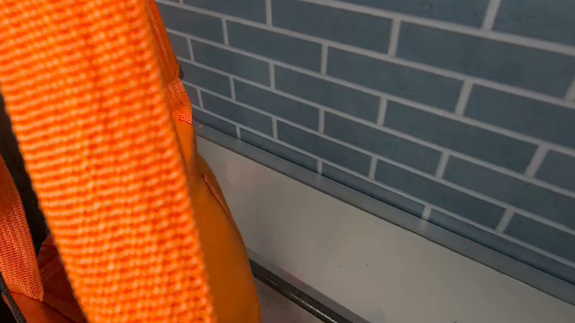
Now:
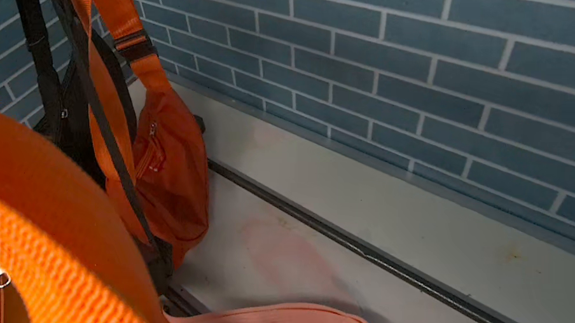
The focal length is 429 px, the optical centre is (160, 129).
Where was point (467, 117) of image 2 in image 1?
[512, 158]
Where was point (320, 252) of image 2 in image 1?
out of view
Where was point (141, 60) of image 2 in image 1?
hidden
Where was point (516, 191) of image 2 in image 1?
[573, 253]
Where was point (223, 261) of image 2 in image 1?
out of view
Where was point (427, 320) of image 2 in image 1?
out of view
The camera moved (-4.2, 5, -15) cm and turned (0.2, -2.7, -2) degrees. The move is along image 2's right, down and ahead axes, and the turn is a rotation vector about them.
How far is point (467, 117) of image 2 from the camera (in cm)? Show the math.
In image 1: (512, 158)
Lens distortion: small
Without the rotation = (512, 158) rotated by (-0.2, 2.7, 2) degrees = (546, 174)
Shift in x = 546 − 467 = 79 px
Pixels from centre = 546 − 160 = 386 px
Depth = (focal length × move right − pixels from centre × move ahead) ÷ shift = (429 × (-4.2) − 386 × (-15)) ÷ 79 = (-1801.8 − (-5790)) ÷ 79 = 3988.2 ÷ 79 = 50.5 cm
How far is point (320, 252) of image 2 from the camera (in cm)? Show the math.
In image 1: out of view, so can't triangulate
Estimated depth ≈ 54.3 cm
